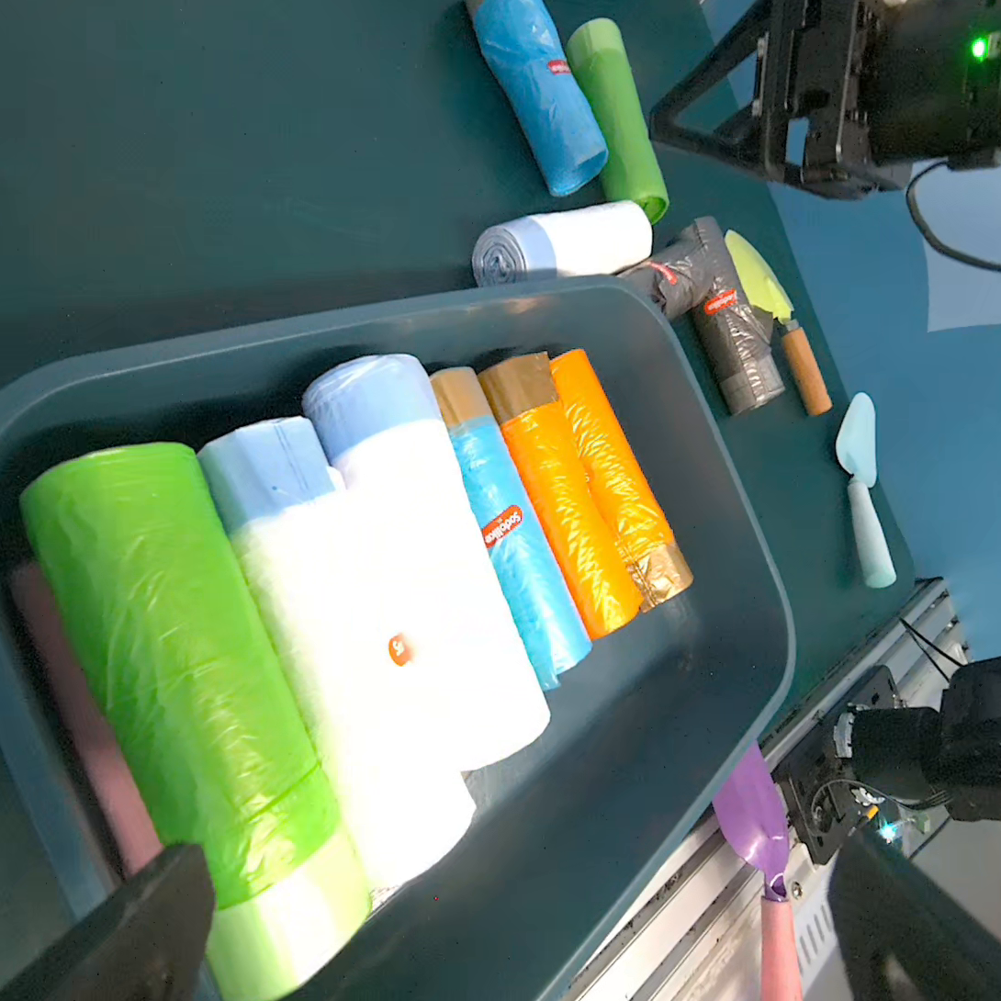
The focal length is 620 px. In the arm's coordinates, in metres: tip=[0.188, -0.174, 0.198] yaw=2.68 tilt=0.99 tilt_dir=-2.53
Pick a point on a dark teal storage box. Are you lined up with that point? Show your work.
Dark teal storage box: pixel (591, 804)
Going straight down, the gripper lands at: (298, 803)
Error right in the picture ~ 0.165 m
Error up in the picture ~ -0.012 m
Picture right, in the arm's axes = (cos(yaw), sin(yaw)) = (cos(2.68), sin(2.68)) = (-0.895, 0.445)
Picture up, in the arm's axes = (-sin(yaw), cos(yaw)) = (-0.445, -0.895)
Move = error right * picture right + error up * picture up = 0.165 * (-0.895, 0.445) + (-0.012) * (-0.445, -0.895) = (-0.142, 0.084) m
Goal = tip + move = (0.188, -0.174) + (-0.142, 0.084) = (0.046, -0.090) m
Length of the move = sqrt((-0.142)**2 + 0.084**2) = 0.165 m
Lined up (within 0.02 m)? 0.165 >= 0.02, so no
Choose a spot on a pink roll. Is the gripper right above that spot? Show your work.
Pink roll: pixel (114, 800)
Going straight down, the gripper lands at: (298, 803)
Error right in the picture ~ -0.041 m
Error up in the picture ~ 0.000 m
Picture right, in the arm's axes = (cos(yaw), sin(yaw)) = (cos(2.68), sin(2.68)) = (-0.895, 0.445)
Picture up, in the arm's axes = (-sin(yaw), cos(yaw)) = (-0.445, -0.895)
Move = error right * picture right + error up * picture up = -0.041 * (-0.895, 0.445) + 0.000 * (-0.445, -0.895) = (0.037, -0.018) m
Goal = tip + move = (0.188, -0.174) + (0.037, -0.018) = (0.225, -0.192) m
Length of the move = sqrt(0.037**2 + (-0.018)**2) = 0.041 m
Lined up (within 0.02 m)? 0.041 >= 0.02, so no
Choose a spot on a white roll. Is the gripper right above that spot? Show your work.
White roll: pixel (585, 241)
Going straight down, the gripper lands at: (298, 803)
Error right in the picture ~ 0.158 m
Error up in the picture ~ 0.292 m
Picture right, in the arm's axes = (cos(yaw), sin(yaw)) = (cos(2.68), sin(2.68)) = (-0.895, 0.445)
Picture up, in the arm's axes = (-sin(yaw), cos(yaw)) = (-0.445, -0.895)
Move = error right * picture right + error up * picture up = 0.158 * (-0.895, 0.445) + 0.292 * (-0.445, -0.895) = (-0.271, -0.191) m
Goal = tip + move = (0.188, -0.174) + (-0.271, -0.191) = (-0.083, -0.365) m
Length of the move = sqrt((-0.271)**2 + (-0.191)**2) = 0.332 m
Lined up (within 0.02 m)? 0.332 >= 0.02, so no
